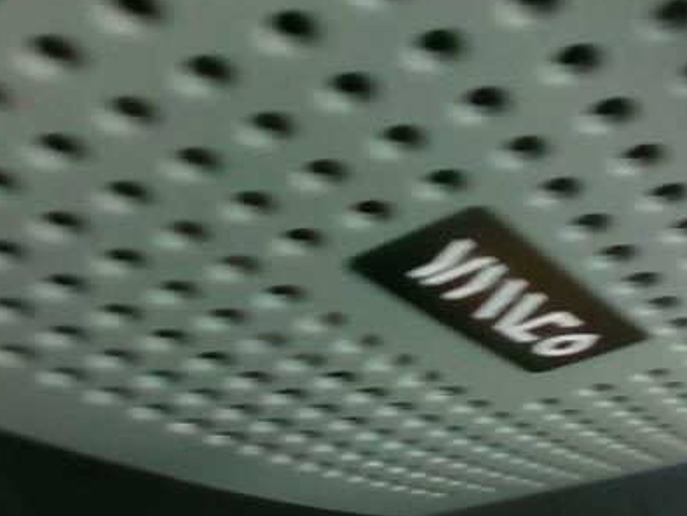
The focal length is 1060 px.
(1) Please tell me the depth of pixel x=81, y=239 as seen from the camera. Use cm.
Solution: 12.5
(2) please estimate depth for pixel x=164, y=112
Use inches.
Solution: 4.2
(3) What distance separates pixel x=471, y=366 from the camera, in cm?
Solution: 17.0
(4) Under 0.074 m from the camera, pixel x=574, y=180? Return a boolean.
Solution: False
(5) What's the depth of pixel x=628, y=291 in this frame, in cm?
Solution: 15.0
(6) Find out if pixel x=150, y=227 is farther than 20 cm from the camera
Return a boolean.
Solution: False
